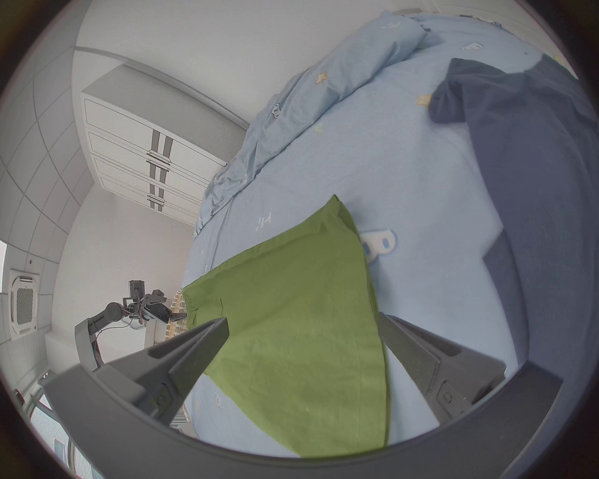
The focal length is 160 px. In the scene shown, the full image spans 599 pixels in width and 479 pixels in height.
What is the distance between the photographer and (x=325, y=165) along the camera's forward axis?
240mm

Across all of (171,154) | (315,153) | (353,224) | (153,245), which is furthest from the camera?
(153,245)

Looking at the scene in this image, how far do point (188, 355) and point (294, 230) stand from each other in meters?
0.160

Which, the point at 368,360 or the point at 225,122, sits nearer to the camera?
the point at 368,360

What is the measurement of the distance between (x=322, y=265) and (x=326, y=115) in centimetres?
34.0

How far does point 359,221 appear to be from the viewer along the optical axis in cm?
16.4

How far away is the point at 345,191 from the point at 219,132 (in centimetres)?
146.6

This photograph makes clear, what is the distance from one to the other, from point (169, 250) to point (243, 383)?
2.781 metres

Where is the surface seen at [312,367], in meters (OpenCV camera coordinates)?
(0.013, 0.121, 0.129)

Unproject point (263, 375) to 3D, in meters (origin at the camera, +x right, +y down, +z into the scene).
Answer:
(-0.042, 0.161, 0.155)

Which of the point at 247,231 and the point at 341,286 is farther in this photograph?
the point at 247,231

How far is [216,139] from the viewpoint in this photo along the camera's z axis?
1.104m

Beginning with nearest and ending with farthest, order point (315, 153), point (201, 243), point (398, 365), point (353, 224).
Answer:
point (398, 365), point (353, 224), point (315, 153), point (201, 243)

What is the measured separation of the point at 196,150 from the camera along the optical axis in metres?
1.012

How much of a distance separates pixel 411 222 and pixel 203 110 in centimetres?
171.8

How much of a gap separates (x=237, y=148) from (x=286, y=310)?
145.4cm

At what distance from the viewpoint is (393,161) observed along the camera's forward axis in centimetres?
15.2

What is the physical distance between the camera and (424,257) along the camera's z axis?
107 mm

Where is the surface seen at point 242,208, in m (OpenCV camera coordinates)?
(-0.169, -0.096, 0.469)

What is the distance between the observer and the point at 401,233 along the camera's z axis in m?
0.127

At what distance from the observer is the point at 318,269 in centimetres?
16.7

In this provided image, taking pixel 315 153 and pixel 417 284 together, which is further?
pixel 315 153

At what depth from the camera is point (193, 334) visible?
0.208 feet
